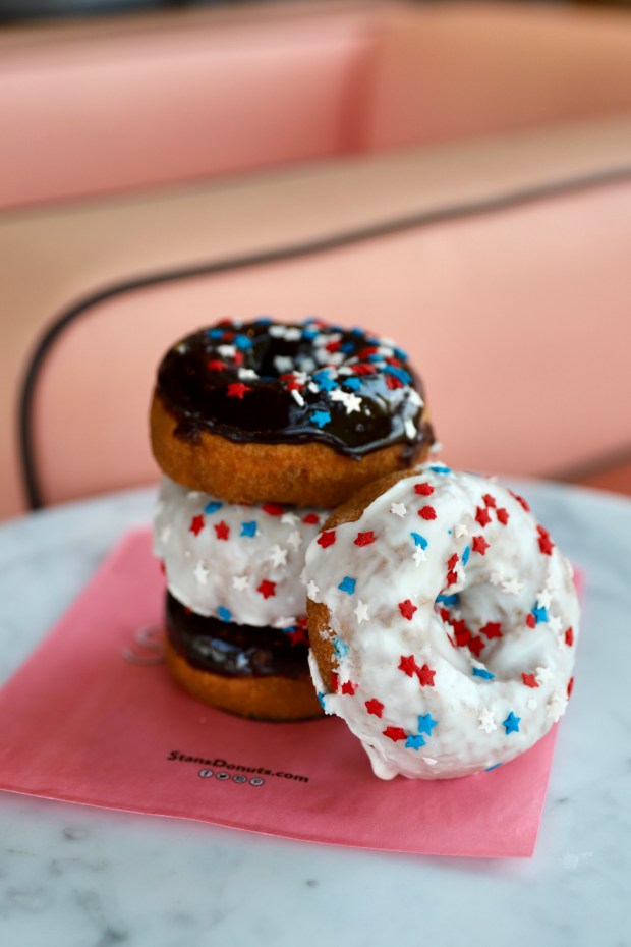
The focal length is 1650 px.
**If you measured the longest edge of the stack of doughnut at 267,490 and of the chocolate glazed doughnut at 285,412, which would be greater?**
The stack of doughnut is physically larger.

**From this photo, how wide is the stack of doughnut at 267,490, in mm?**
It's about 79mm across.

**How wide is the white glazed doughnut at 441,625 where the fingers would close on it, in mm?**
That'd be about 91mm.

